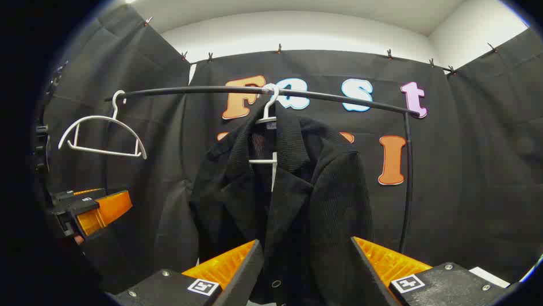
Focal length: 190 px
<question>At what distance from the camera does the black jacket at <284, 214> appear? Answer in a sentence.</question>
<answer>The black jacket at <284, 214> sits 0.284 metres from the camera.</answer>
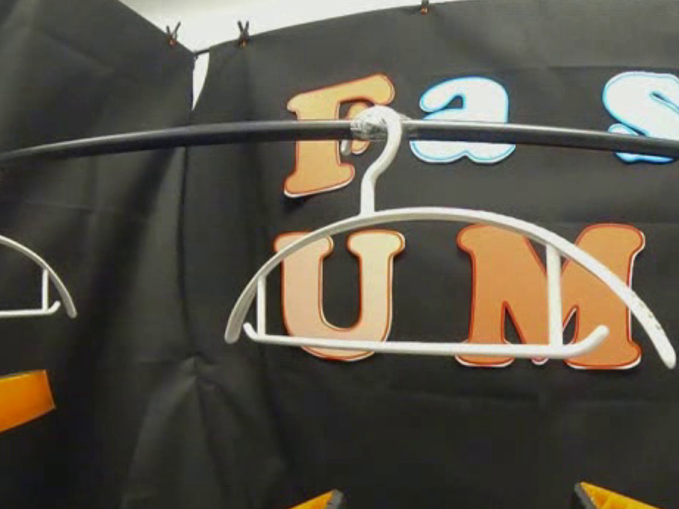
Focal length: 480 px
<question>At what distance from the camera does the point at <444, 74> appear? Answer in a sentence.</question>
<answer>The point at <444, 74> sits 1.037 metres from the camera.</answer>
